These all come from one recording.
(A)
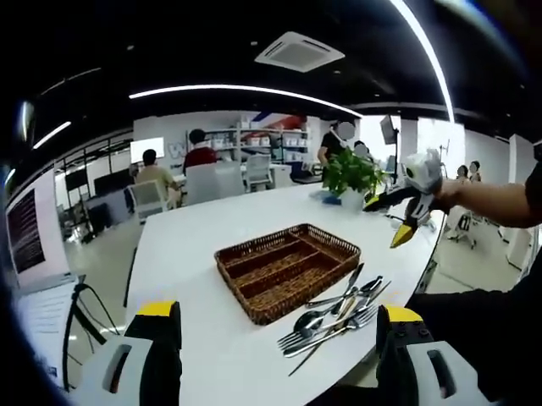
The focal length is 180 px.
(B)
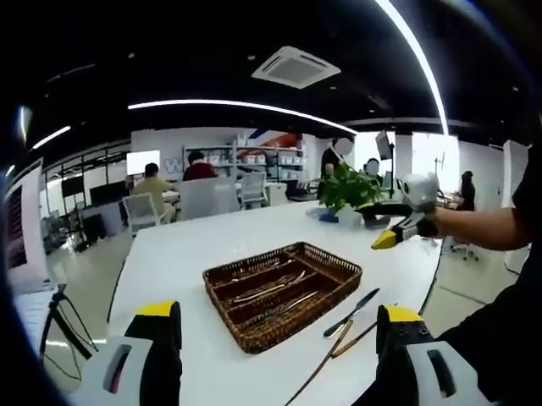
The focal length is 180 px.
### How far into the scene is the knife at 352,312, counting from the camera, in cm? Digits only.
34.0

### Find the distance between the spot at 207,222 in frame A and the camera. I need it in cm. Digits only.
81.4

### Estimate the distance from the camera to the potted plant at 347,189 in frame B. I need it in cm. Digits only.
81.7

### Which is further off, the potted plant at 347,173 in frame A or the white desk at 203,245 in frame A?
potted plant

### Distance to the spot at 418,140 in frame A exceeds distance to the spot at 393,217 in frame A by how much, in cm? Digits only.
266.8

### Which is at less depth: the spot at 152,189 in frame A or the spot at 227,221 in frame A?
spot at 227,221 in frame A

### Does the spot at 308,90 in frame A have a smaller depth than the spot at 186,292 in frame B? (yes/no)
No

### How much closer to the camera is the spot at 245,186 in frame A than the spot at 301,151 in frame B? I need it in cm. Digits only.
200.5

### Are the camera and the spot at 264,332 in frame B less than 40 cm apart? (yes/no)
Yes

